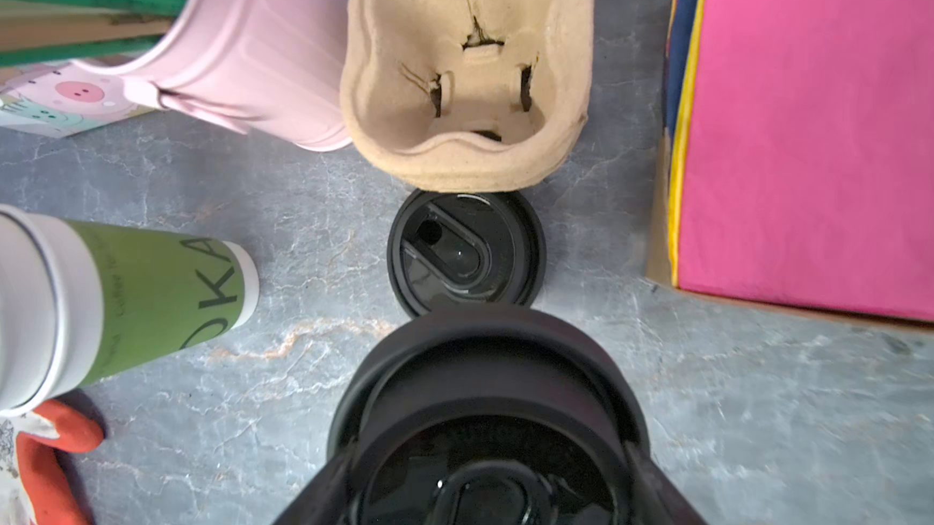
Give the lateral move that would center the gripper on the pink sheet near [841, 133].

0.129 m to the right, roughly.

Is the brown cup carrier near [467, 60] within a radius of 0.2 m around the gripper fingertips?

yes

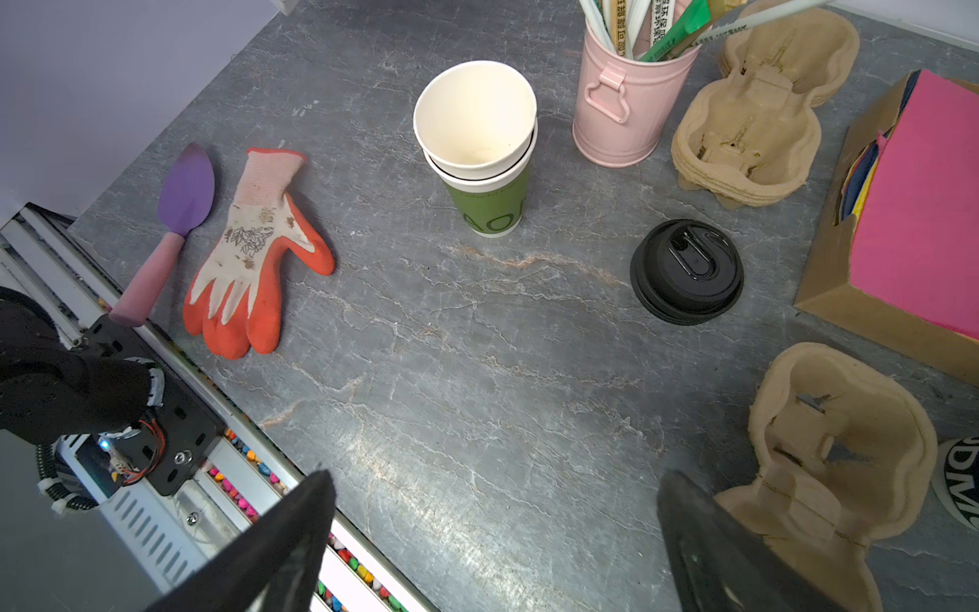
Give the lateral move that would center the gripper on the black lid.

0.161 m to the right, roughly.

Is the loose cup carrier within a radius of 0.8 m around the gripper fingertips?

yes

